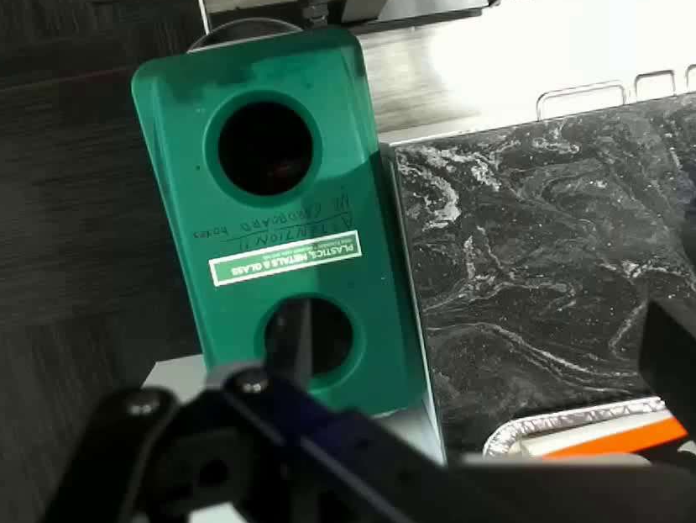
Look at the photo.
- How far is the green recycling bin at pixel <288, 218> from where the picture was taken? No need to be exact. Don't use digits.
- Eighty centimetres
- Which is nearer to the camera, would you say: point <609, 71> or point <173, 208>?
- Point <173, 208>
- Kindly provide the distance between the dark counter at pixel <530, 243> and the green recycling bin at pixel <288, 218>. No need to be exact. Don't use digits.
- Thirty-two centimetres
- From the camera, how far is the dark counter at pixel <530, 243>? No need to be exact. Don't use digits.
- Sixty-two centimetres
